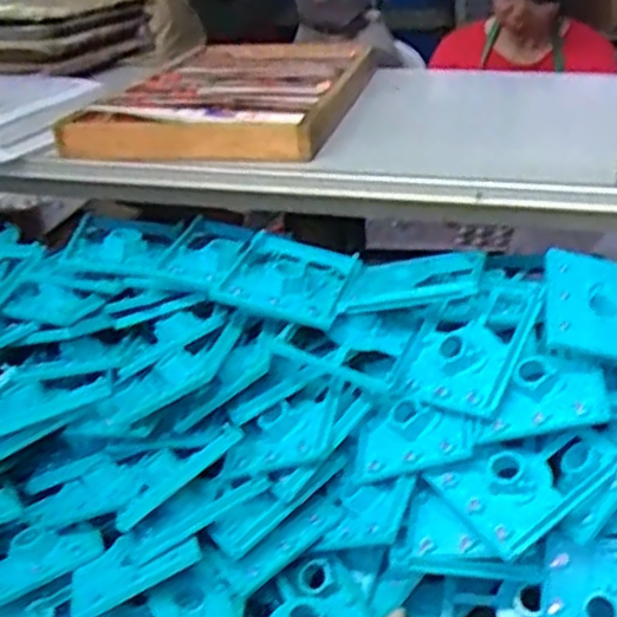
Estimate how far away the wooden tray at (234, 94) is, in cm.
86.1
